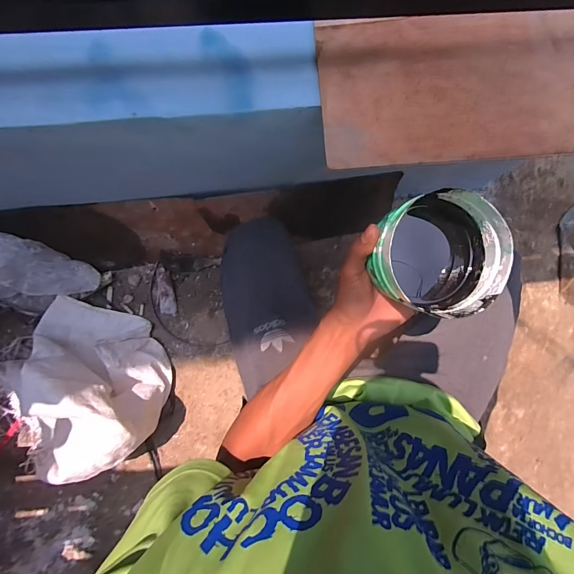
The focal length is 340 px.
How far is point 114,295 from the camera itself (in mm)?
838

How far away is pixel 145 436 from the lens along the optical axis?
0.733 m

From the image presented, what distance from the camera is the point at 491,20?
365 millimetres

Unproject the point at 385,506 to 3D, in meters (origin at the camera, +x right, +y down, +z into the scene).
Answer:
(0.078, 0.166, 0.256)

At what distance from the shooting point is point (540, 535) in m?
0.223

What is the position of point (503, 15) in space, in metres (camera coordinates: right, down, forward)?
(0.258, -0.321, 0.367)

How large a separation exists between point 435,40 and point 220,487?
1.688ft

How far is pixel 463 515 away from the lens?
0.261 meters

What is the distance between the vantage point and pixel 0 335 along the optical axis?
823 millimetres

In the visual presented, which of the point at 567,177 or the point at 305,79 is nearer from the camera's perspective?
the point at 305,79

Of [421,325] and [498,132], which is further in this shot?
[421,325]

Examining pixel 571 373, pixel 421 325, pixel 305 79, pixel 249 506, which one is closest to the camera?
pixel 249 506

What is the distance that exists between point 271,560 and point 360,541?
0.199ft

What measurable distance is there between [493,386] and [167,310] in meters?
0.678

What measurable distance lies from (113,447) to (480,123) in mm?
771

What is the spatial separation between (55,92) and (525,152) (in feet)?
1.670

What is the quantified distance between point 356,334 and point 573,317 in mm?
799

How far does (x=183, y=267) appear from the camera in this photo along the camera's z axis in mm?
822

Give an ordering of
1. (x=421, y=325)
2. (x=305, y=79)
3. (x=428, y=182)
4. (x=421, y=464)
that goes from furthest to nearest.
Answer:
(x=428, y=182) → (x=421, y=325) → (x=305, y=79) → (x=421, y=464)

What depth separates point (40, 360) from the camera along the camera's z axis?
26.11 inches

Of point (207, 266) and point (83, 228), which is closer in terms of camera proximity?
point (83, 228)

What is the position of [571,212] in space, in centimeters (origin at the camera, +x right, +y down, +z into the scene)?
(78.1, -20.6, 84.3)

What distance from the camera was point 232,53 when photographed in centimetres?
37.3
